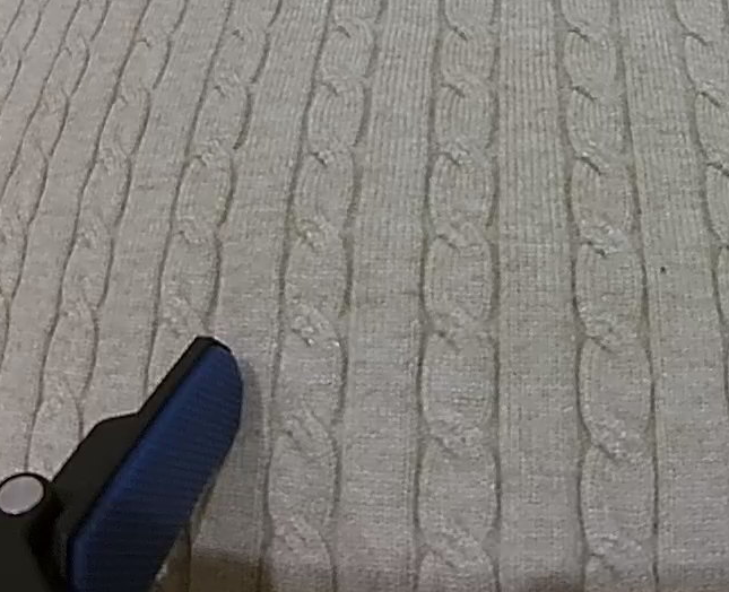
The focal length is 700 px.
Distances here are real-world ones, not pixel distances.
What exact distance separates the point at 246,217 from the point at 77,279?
0.134 feet

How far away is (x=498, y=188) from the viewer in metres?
0.131

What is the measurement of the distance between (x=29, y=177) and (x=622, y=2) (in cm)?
14.9

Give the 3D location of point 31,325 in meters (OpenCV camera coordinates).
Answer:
(-0.073, 0.009, 0.139)

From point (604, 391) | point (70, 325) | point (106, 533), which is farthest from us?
point (70, 325)

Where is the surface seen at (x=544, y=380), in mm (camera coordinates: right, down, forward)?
(30, 15, 115)

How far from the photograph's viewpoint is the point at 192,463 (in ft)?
0.349

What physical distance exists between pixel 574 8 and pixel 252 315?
0.099 m

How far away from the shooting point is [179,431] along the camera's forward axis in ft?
0.338

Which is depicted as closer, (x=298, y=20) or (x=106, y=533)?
(x=106, y=533)

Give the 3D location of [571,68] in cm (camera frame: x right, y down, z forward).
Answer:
(4.4, -4.9, 13.9)

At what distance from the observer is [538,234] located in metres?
0.125

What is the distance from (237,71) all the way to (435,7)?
0.162 ft

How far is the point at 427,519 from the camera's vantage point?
0.360ft

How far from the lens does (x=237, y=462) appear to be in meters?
0.120

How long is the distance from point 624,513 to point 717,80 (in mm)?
93

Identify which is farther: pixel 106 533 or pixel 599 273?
pixel 599 273

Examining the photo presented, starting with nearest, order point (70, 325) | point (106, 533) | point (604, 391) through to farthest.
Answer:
point (106, 533) → point (604, 391) → point (70, 325)

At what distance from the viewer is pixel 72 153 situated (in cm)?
15.5

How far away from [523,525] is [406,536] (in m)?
0.019

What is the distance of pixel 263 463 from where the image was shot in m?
0.119

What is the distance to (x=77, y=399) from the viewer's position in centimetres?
13.0
